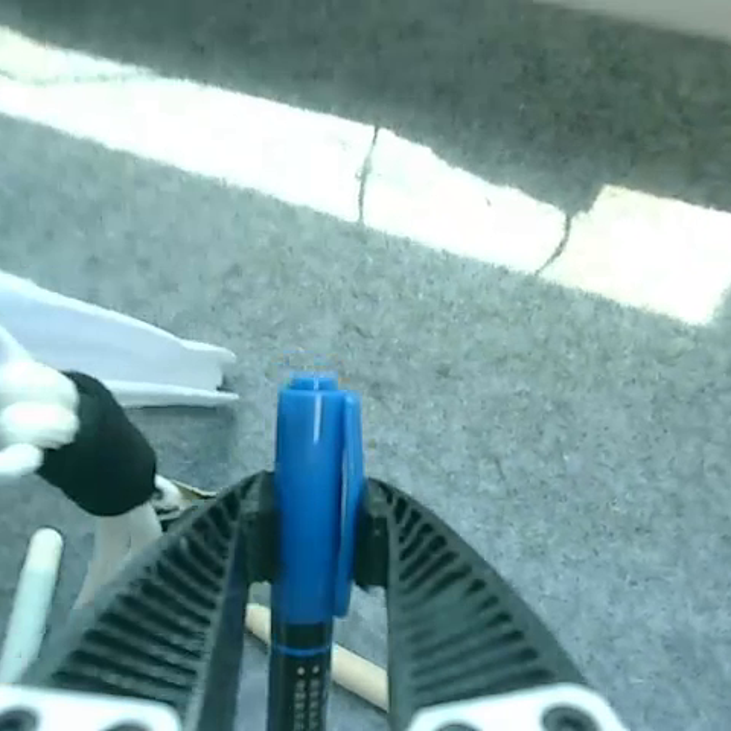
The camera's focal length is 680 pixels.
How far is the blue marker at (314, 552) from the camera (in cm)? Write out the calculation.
Real size ~ 1.2 cm
Edge pixels: (280, 552), (350, 554)
Size in the image = sqrt((350 - 280)**2 + (554 - 552)**2) = 70 px
Distance = focal length * real size / size in the image = 680 * 1.2 / 70 = 11.7 cm
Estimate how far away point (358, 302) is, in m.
0.300
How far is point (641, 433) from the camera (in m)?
0.273
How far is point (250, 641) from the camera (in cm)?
24.9
